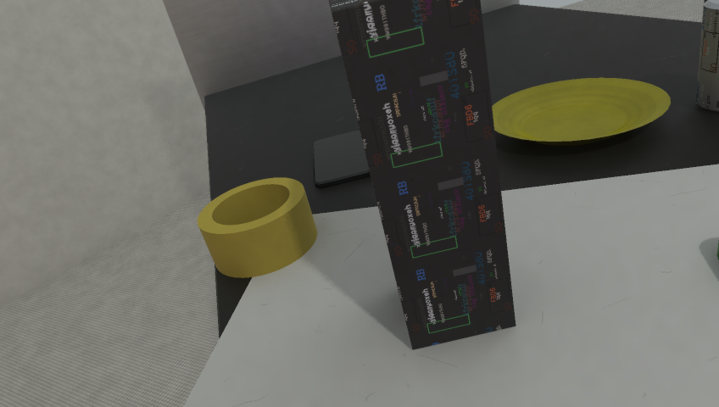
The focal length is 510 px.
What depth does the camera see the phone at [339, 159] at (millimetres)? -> 637
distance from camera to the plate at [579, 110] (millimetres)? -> 613
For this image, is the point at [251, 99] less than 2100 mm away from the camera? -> yes
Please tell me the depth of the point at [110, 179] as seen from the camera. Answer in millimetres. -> 2598
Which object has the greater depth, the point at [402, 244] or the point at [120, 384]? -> point at [120, 384]
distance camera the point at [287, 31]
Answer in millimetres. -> 1173
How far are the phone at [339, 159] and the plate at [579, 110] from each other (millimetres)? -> 295
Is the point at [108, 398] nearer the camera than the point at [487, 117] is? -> no
